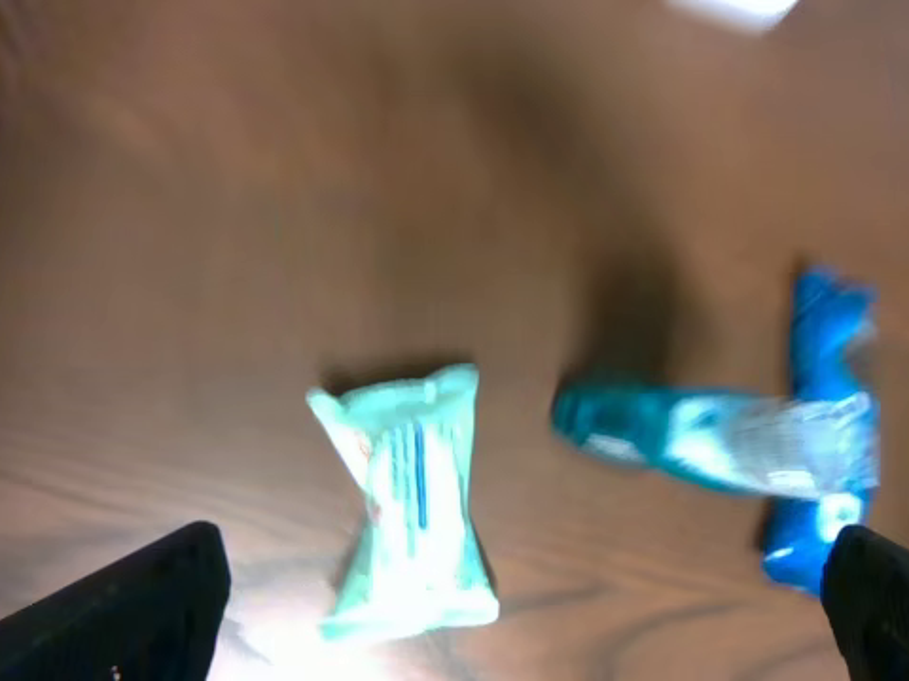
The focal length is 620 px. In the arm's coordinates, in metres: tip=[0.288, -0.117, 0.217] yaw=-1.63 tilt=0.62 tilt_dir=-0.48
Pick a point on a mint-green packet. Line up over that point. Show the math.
Mint-green packet: at (400, 422)
Where the gripper would land: (397, 453)
Gap right in the picture ≈ 0.000 m
Gap up in the picture ≈ 0.014 m
Picture right, in the arm's axes = (cos(yaw), sin(yaw)) = (cos(-1.63), sin(-1.63)) = (-0.059, -0.998)
Picture up, in the arm's axes = (-sin(yaw), cos(yaw)) = (0.998, -0.059)
Move = gap right × picture right + gap up × picture up = 0.000 × (-0.059, -0.998) + 0.014 × (0.998, -0.059) = (0.014, -0.001) m
New position = tip + move = (0.288, -0.117) + (0.014, -0.001) = (0.302, -0.118) m
Distance to move = √(0.014² + (-0.001)²) = 0.014 m
Already lined up (within 0.02 m)? 0.014 < 0.02, so yes
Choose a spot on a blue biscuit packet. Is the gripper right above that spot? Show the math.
Blue biscuit packet: at (830, 324)
Where the gripper would land: (397, 453)
Gap right in the picture ≈ 0.249 m
Gap up in the picture ≈ 0.074 m
Picture right, in the arm's axes = (cos(yaw), sin(yaw)) = (cos(-1.63), sin(-1.63)) = (-0.059, -0.998)
Picture up, in the arm's axes = (-sin(yaw), cos(yaw)) = (0.998, -0.059)
Move = gap right × picture right + gap up × picture up = 0.249 × (-0.059, -0.998) + 0.074 × (0.998, -0.059) = (0.059, -0.253) m
New position = tip + move = (0.288, -0.117) + (0.059, -0.253) = (0.347, -0.370) m
Distance to move = √(0.059² + (-0.253)²) = 0.260 m
Lined up (within 0.02 m)? 0.260 ≥ 0.02, so no
